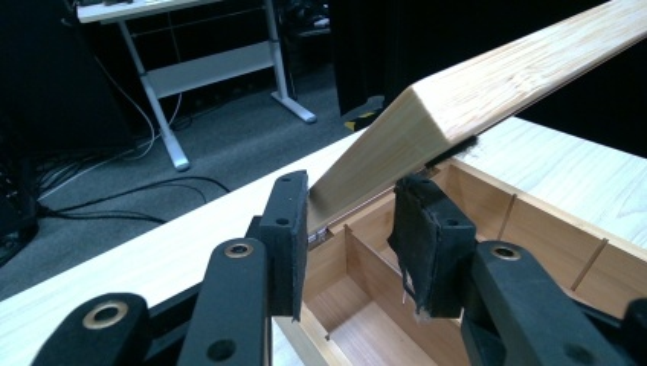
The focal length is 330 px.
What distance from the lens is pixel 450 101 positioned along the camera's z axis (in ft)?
0.205

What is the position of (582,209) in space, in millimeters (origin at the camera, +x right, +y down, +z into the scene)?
(292, 30, 371)

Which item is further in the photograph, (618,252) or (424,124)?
(618,252)

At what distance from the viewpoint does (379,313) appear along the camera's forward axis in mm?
292

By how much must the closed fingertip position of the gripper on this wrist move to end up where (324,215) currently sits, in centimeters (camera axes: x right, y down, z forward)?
(-0.9, 0.4, 0.1)

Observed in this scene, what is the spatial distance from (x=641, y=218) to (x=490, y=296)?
0.427 m

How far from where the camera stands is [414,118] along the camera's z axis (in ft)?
0.209

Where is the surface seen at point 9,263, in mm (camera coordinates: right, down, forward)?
(-1190, 303, 1249)

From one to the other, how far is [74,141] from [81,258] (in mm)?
745

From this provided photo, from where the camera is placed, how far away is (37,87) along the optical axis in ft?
4.819

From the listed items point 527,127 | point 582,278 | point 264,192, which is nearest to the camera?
point 582,278

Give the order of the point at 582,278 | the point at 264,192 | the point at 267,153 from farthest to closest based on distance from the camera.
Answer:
the point at 267,153, the point at 264,192, the point at 582,278

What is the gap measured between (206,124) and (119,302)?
2.116m

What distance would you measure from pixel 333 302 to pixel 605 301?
21.7 cm

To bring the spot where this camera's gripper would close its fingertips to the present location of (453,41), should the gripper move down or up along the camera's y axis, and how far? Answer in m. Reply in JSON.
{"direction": "up", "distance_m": 0.537}

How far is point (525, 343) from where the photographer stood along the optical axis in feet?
0.164

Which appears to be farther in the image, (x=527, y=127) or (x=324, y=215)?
(x=527, y=127)

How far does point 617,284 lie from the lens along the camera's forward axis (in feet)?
0.808

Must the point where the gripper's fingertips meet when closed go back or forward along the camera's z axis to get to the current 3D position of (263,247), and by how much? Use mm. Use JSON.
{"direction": "back", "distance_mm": 43}

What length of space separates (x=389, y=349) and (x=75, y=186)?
1850 mm

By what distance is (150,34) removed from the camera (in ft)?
5.245

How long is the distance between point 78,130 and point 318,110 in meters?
1.268

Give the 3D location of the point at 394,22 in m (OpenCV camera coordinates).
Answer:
(0.303, -0.690, 1.410)

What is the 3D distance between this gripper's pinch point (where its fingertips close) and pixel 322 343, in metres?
0.129

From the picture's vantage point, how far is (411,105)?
0.063 metres

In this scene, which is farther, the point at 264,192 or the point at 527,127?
the point at 527,127

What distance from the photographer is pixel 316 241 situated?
0.917 feet
